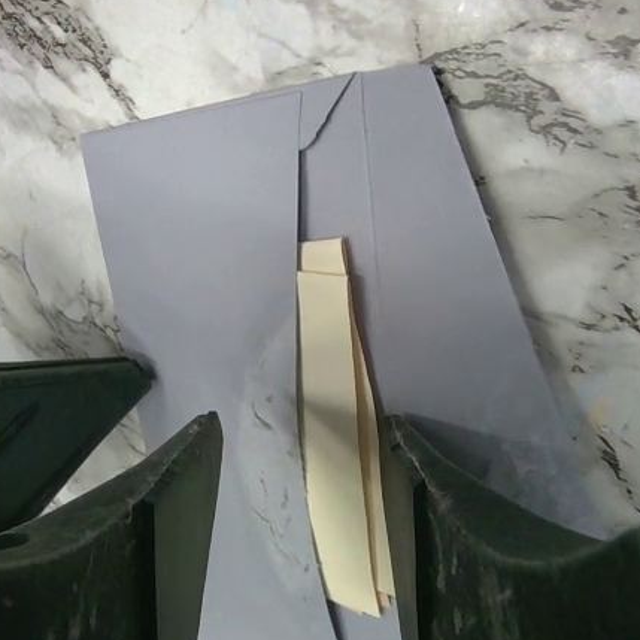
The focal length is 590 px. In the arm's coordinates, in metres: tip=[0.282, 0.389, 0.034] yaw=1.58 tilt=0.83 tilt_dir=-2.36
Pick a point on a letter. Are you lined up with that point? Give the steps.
Letter: at (331, 440)
Going straight down, the gripper lands at: (329, 412)
Offset right in the image ≈ 0.000 m
Offset up in the image ≈ -0.009 m
Image right, in the arm's axes = (cos(yaw), sin(yaw)) = (cos(1.58), sin(1.58)) = (-0.009, 1.000)
Image up, in the arm's axes = (-sin(yaw), cos(yaw)) = (-1.000, -0.009)
Move = offset right × image right + offset up × image up = 0.000 × (-0.009, 1.000) + (-0.009) × (-1.000, -0.009) = (0.009, 0.000) m
Target = tip + move = (0.282, 0.389) + (0.009, 0.000) = (0.291, 0.389) m
Distance to move = √(0.009² + 0.000²) = 0.009 m
Lined up (within 0.02 m)? 0.009 < 0.02, so yes
